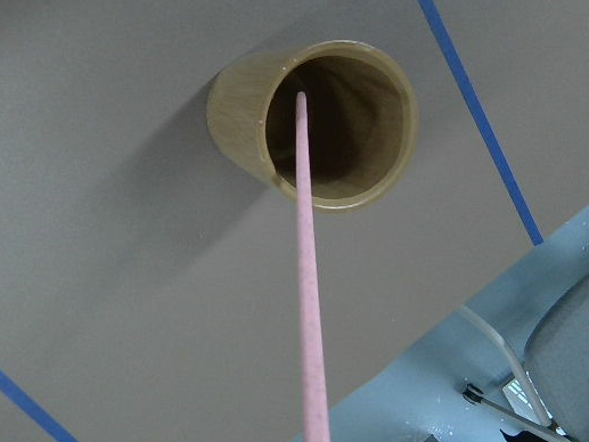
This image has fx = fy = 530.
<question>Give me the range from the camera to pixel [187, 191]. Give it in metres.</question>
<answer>about 0.363 metres</answer>
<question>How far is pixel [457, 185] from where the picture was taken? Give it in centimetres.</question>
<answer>about 43.3 centimetres</answer>
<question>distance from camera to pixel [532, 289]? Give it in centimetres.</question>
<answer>about 169.4 centimetres</answer>
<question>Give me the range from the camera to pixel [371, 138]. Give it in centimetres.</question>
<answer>about 29.4 centimetres</answer>
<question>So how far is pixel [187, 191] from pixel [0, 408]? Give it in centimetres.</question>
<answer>about 19.9 centimetres</answer>
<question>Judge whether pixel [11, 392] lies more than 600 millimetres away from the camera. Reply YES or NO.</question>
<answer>NO</answer>
